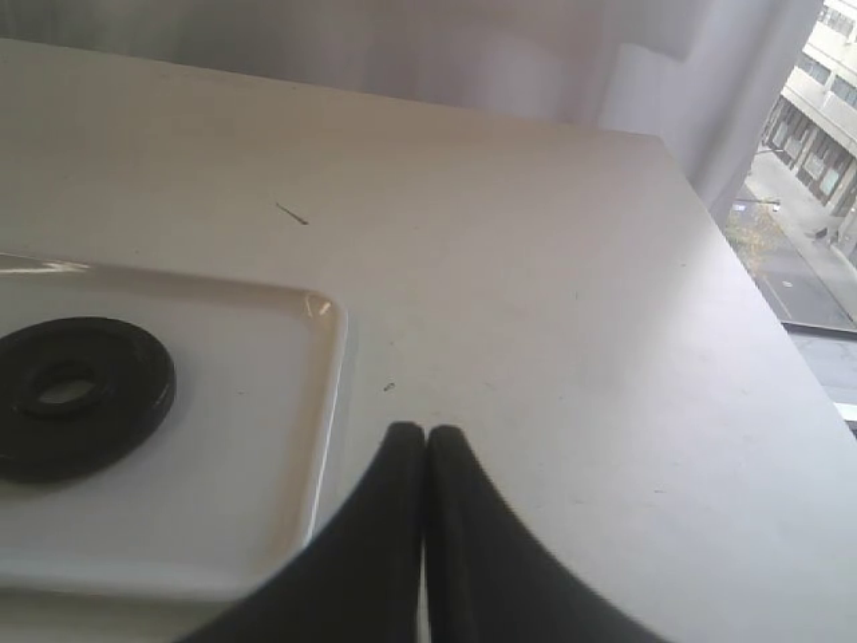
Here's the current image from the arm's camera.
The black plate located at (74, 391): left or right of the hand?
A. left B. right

A

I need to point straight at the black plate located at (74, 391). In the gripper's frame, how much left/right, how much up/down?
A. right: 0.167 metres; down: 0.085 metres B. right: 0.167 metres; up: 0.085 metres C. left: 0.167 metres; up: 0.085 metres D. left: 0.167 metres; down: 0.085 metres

D

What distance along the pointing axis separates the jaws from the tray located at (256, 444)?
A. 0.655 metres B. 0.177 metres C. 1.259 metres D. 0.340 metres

B

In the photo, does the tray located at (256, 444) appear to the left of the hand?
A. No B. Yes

B

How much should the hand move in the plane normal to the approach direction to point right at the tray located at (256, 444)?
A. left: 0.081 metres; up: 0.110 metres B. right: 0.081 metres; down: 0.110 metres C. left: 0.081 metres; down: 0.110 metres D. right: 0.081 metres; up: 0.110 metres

C

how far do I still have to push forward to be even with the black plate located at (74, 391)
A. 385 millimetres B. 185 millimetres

B

